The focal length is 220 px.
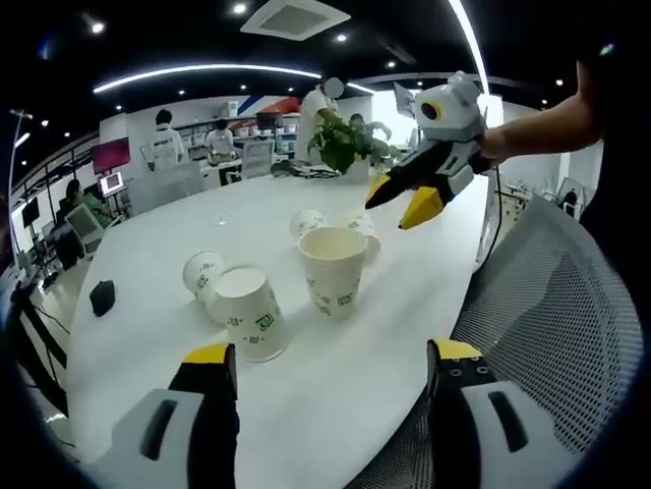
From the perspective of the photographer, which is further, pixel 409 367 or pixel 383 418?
pixel 409 367

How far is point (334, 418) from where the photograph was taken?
139mm

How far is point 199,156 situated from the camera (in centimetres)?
404.3

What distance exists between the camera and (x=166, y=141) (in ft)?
5.163

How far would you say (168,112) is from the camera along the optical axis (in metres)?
1.543

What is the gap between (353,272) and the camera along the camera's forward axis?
212 millimetres

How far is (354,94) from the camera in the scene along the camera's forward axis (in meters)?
5.231

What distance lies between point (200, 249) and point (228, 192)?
23.79 inches

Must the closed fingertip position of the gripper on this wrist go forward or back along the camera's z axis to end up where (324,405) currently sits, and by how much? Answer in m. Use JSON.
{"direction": "forward", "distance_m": 0.026}

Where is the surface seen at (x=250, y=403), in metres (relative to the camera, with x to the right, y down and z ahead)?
(-0.073, 0.147, 0.147)

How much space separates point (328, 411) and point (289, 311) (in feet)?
0.459

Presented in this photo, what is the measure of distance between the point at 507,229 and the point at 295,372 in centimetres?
345.0

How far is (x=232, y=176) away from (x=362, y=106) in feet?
16.092

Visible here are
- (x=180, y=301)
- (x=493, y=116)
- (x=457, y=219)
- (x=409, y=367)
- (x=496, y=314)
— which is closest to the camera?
(x=409, y=367)

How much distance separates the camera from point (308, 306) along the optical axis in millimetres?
271

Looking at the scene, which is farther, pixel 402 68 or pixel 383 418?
pixel 402 68

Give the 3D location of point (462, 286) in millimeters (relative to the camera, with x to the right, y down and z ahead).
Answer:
(205, 66, 284)

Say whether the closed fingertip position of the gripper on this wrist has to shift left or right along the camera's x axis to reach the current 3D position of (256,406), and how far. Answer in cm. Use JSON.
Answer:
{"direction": "left", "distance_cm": 6.4}

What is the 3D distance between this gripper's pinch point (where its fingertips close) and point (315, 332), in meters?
0.119

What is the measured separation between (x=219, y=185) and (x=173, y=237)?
2490 millimetres

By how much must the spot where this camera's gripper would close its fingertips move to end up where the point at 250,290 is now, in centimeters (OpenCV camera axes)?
(-6.4, -1.1, 4.5)

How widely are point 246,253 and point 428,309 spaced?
332 millimetres

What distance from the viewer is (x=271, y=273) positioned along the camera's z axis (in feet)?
1.107

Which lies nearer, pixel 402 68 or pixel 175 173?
pixel 175 173

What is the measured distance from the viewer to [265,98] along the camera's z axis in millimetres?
4721

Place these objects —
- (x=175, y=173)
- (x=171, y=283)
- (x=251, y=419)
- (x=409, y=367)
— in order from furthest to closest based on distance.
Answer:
(x=175, y=173) → (x=171, y=283) → (x=409, y=367) → (x=251, y=419)

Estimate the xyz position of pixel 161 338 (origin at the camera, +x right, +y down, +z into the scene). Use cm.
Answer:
(-22.3, 12.4, 19.7)
